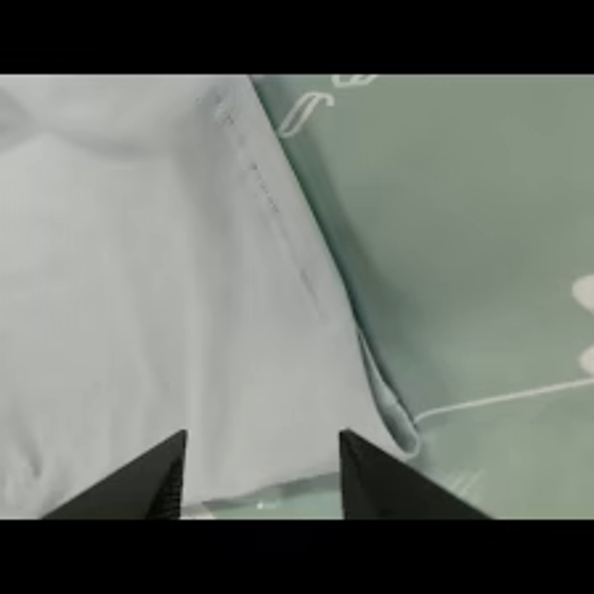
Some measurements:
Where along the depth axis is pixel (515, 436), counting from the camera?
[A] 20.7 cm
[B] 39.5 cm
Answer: [A] 20.7 cm
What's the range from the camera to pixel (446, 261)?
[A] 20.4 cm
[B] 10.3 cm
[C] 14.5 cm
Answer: [A] 20.4 cm
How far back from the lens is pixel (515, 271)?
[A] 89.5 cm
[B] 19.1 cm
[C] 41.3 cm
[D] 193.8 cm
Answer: [B] 19.1 cm
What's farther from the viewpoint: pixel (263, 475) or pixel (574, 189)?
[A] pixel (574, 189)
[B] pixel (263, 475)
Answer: [B] pixel (263, 475)
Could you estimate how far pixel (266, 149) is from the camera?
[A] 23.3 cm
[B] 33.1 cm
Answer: [A] 23.3 cm
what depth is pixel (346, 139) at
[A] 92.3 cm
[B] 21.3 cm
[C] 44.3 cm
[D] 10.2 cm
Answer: [B] 21.3 cm
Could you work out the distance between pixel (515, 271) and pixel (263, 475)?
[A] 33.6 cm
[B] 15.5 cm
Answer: [B] 15.5 cm
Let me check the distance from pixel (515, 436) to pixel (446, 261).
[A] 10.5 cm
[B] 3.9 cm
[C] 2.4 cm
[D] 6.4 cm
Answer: [D] 6.4 cm
